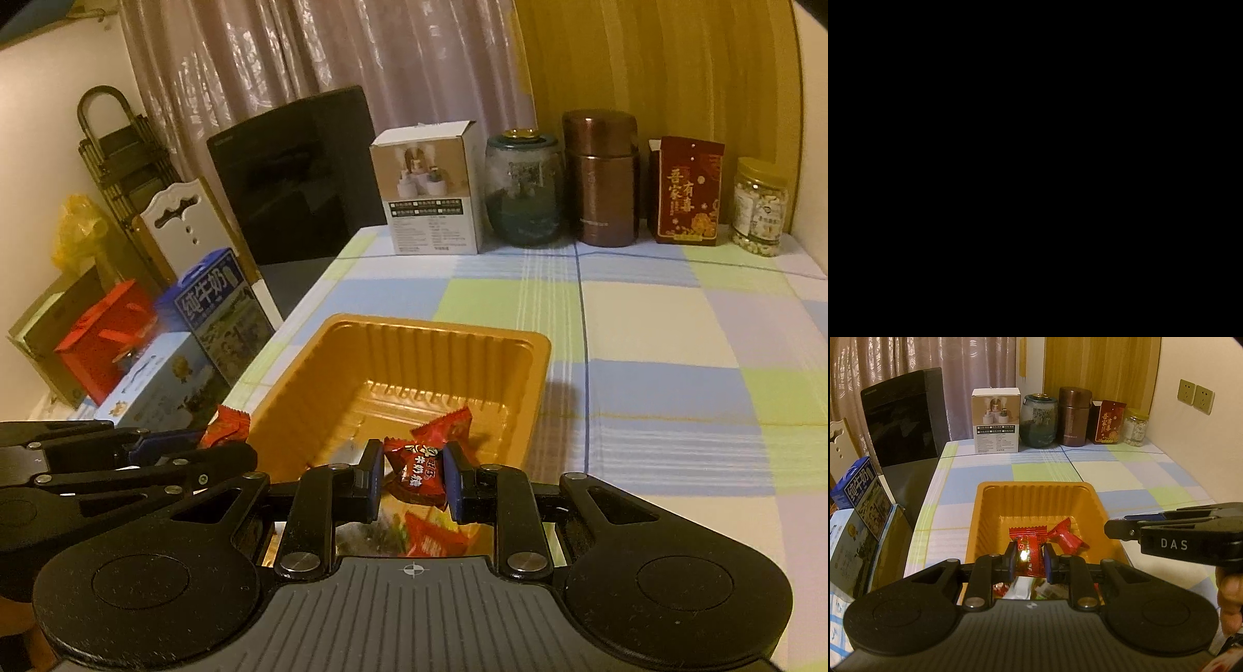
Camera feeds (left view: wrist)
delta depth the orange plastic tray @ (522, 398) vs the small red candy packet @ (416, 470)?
Around 0.140 metres.
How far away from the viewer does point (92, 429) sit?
Around 0.145 metres.
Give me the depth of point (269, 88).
Around 1.266 metres.
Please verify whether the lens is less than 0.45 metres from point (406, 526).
Yep.
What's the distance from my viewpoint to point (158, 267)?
Around 1.092 metres.
